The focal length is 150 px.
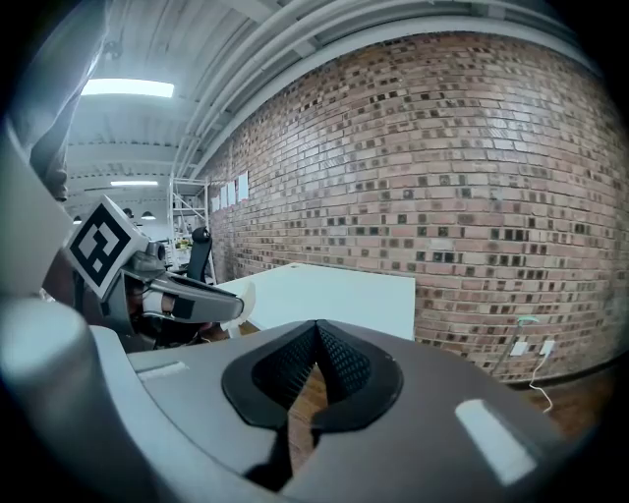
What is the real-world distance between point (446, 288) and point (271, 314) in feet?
2.569

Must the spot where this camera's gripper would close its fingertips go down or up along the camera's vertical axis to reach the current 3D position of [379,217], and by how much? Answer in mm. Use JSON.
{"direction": "up", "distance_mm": 208}

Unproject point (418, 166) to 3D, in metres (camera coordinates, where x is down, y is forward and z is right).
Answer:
(-0.390, 0.580, 0.489)

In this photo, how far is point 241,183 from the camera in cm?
146.5

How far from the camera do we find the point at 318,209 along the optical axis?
93.8 centimetres

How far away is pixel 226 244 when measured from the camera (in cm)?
184.3

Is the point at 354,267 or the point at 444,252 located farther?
the point at 354,267

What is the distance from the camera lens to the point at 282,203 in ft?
3.681

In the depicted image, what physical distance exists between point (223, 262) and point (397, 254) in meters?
2.237

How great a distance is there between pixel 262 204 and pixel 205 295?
127.6cm

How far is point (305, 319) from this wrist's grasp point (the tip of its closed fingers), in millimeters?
333

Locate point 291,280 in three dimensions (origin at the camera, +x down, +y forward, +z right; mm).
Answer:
(167, 725, -127)

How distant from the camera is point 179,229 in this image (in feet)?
7.089

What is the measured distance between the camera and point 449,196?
0.522 metres

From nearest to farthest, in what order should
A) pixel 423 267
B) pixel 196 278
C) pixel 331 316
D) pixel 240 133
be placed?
pixel 331 316 → pixel 423 267 → pixel 196 278 → pixel 240 133

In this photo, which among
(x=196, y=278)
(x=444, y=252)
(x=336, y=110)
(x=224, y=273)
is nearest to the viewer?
(x=444, y=252)

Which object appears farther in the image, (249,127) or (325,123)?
(249,127)

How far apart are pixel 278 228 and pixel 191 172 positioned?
4010mm

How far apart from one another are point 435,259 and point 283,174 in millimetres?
1152

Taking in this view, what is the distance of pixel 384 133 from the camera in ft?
2.081

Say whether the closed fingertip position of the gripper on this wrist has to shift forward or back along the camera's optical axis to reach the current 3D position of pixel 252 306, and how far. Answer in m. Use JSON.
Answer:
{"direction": "forward", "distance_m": 0.070}

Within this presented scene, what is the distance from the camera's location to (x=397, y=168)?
63.8 cm

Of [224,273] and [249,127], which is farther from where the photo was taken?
[224,273]

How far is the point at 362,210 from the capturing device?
77.8cm

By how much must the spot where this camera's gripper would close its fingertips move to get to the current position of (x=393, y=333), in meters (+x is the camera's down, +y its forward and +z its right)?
(0.157, 0.200, 0.194)

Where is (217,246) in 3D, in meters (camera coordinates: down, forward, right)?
(-0.017, 2.074, -1.559)

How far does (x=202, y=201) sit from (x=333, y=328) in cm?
322.2
